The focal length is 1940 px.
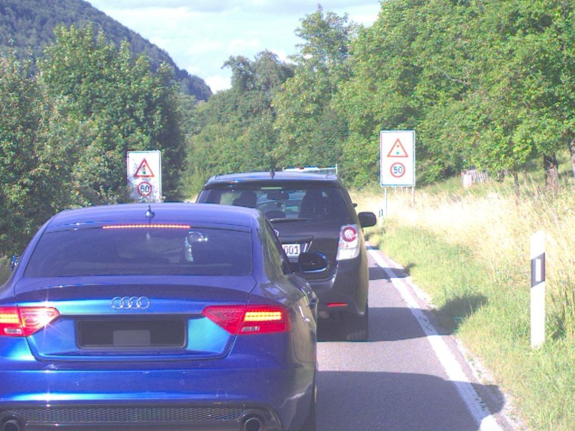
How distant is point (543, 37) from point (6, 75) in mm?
13816

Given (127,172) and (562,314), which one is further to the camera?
(127,172)

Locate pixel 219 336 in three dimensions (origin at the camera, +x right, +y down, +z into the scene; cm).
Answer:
(-33, 59, 951)

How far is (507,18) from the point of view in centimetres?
4303

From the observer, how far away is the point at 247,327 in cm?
955

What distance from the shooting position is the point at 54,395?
9445 millimetres

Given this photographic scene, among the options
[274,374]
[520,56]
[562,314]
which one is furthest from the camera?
[520,56]

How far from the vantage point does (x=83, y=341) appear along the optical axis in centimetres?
958

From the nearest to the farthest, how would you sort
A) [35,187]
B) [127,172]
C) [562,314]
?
1. [562,314]
2. [35,187]
3. [127,172]

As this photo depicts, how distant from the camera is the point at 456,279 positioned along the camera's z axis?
90.7 ft

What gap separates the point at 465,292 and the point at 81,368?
580 inches

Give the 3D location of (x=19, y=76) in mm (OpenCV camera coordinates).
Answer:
(-6724, -3477, 49039)

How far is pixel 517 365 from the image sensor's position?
1539 cm

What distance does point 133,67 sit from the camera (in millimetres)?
79172

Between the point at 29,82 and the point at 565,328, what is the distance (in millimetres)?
33277

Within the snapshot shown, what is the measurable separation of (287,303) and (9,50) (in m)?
40.0

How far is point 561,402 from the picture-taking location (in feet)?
41.9

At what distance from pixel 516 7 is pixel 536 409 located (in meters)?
30.9

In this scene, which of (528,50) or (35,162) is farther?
(35,162)

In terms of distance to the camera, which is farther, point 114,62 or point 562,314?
point 114,62

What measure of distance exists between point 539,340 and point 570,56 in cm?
2583

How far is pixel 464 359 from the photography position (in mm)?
16529

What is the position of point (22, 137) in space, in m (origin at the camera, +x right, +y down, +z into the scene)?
(-6.54, -1.92, 48.39)
